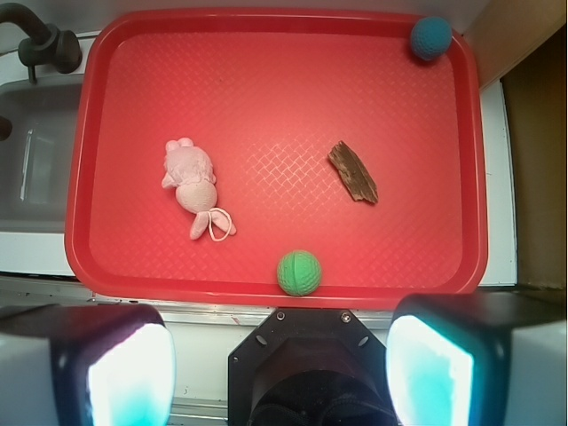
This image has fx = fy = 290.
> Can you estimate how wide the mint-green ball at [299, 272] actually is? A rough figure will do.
About 43 millimetres across.
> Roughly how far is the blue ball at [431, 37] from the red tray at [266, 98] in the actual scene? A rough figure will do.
Close to 191 millimetres.
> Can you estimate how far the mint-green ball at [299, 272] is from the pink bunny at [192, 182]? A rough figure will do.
It's about 139 millimetres.
